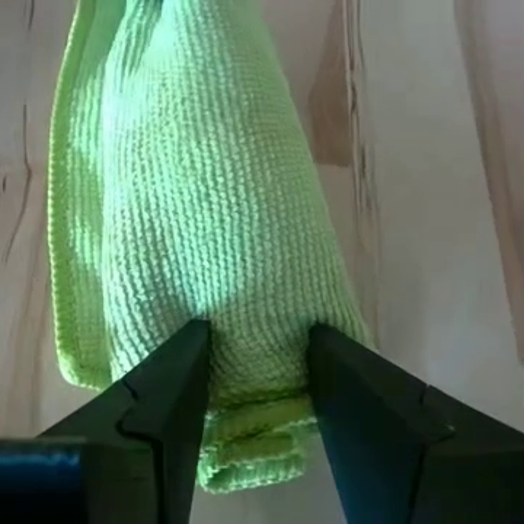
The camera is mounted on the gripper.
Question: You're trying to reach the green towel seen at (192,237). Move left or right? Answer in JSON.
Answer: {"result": "left"}

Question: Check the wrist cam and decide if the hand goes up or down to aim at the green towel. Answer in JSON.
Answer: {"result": "up"}

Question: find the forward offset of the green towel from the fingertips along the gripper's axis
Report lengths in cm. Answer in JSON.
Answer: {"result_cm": 0.6}

